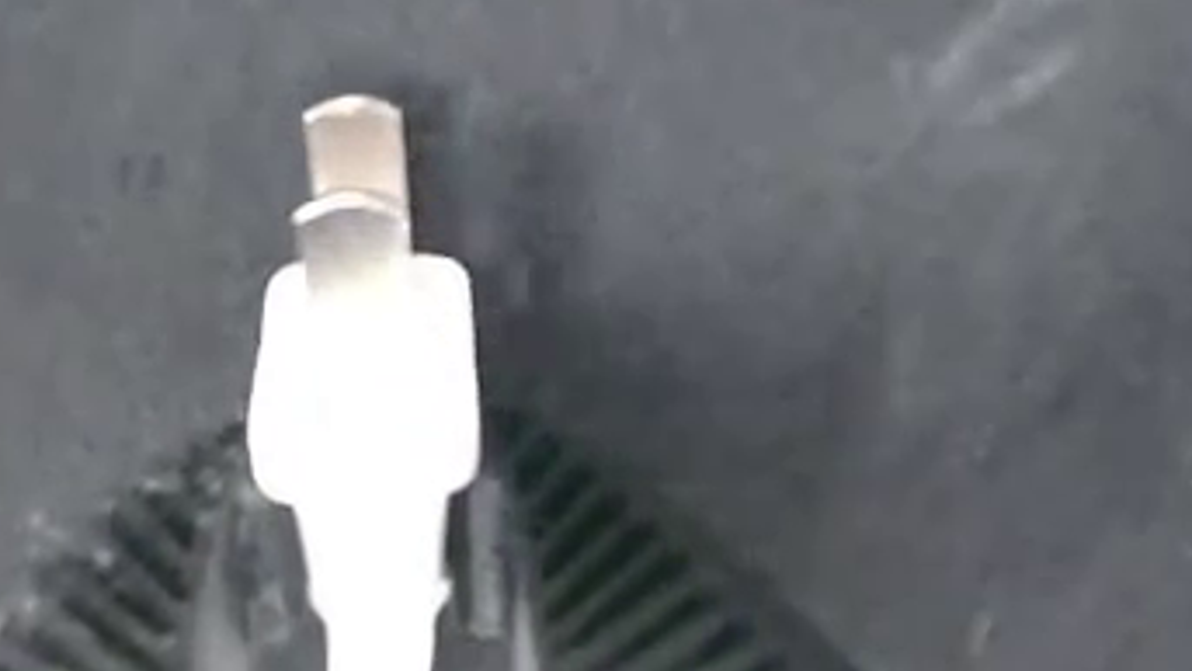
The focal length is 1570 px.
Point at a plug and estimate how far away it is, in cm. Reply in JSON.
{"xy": [366, 366], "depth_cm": 10.7}
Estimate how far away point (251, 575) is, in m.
0.113
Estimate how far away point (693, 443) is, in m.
0.120
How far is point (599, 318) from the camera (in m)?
0.116
